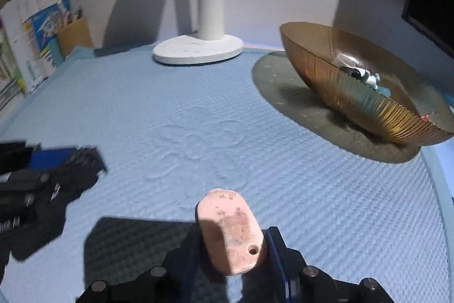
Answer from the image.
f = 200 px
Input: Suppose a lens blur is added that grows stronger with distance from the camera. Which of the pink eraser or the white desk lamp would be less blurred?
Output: the pink eraser
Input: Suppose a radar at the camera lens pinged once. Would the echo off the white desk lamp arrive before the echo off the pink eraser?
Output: no
